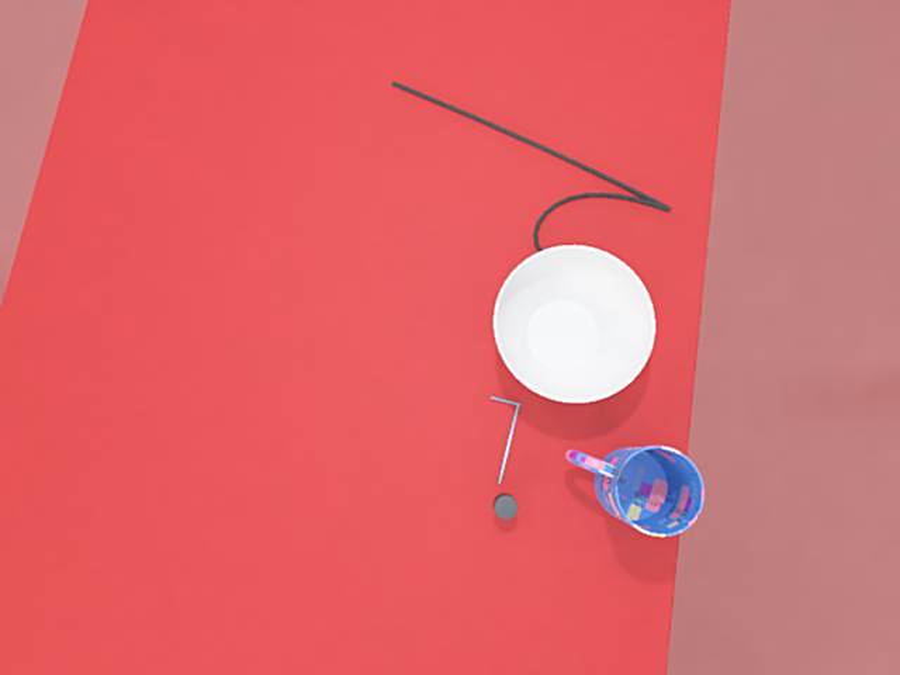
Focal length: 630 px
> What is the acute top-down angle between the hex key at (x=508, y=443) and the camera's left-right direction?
75°
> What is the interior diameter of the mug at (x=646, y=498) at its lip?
7.3 centimetres
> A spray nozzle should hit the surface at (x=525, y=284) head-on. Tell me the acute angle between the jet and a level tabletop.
28°
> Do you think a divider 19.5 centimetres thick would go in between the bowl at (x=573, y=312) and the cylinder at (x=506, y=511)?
no
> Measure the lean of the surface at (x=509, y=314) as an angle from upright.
31°
